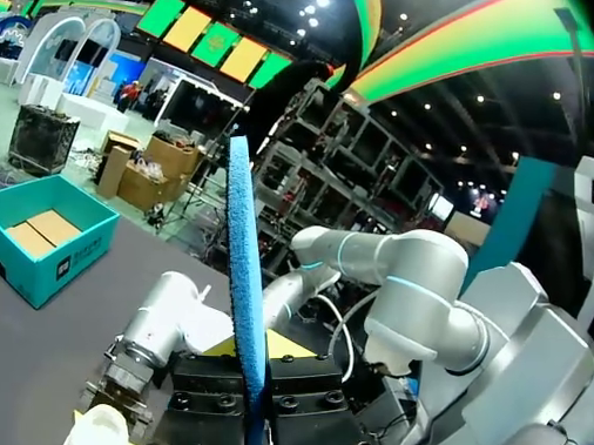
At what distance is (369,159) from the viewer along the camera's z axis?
92.48 inches

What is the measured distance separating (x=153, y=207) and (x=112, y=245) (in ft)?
7.073

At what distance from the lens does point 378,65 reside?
440.4 cm

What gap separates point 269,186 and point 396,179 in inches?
51.59

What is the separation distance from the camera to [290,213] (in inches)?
94.50

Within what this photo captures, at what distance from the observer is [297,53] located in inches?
220.74

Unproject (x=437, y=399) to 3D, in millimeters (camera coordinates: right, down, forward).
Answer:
(324, 371, 374)

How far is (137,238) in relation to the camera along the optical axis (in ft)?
2.662

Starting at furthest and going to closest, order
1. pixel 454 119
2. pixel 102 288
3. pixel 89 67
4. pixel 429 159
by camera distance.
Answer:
pixel 429 159, pixel 454 119, pixel 89 67, pixel 102 288

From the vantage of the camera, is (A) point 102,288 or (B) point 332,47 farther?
(B) point 332,47

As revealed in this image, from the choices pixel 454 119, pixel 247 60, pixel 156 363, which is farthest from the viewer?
pixel 247 60

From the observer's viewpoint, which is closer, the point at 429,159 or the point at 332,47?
the point at 332,47

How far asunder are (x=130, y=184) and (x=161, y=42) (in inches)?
207.94

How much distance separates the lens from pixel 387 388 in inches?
37.38

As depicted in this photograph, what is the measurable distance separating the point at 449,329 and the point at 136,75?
7410 mm

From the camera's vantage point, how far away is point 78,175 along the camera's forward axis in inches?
85.21

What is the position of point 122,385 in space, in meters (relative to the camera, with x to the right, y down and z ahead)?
(-0.241, 0.230, 0.229)

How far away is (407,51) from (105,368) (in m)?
5.516

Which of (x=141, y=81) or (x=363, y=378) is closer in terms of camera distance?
(x=363, y=378)

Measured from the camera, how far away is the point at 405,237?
35.6 cm

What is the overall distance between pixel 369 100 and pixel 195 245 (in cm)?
539.1

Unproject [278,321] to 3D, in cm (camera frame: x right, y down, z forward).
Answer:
(-3.9, 22.8, 54.5)

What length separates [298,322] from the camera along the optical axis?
2.519 meters
